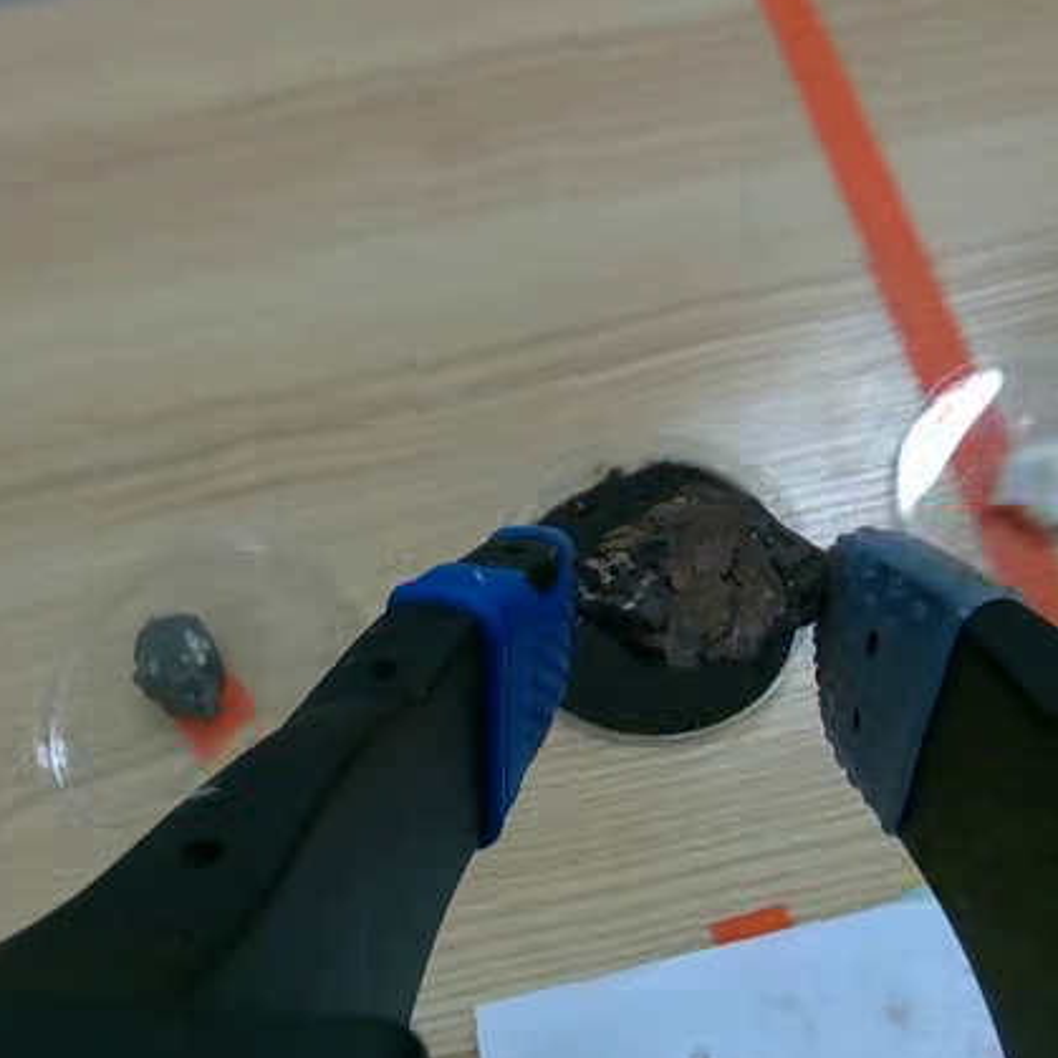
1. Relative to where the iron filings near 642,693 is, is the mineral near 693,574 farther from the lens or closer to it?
Closer
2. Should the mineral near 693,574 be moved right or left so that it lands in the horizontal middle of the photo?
Left
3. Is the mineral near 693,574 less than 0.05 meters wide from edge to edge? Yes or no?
Yes
